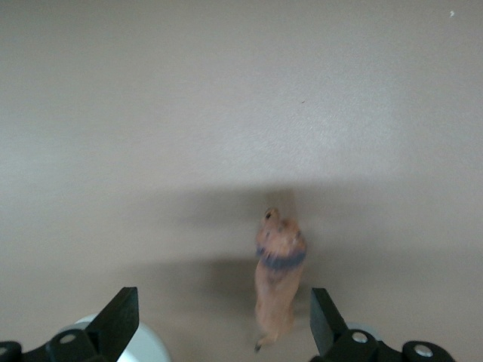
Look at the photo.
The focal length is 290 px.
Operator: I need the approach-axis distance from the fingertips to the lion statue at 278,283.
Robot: About 28 millimeters along the axis.
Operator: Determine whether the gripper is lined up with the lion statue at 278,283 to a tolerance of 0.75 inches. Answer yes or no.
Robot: No.
